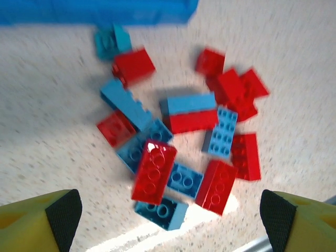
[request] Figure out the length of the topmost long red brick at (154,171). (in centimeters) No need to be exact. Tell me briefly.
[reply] About 7 cm.
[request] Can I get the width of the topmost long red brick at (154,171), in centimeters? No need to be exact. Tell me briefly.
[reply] Looks like 3 cm.
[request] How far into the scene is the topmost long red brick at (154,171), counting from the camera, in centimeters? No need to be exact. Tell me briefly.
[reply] Close to 21 cm.
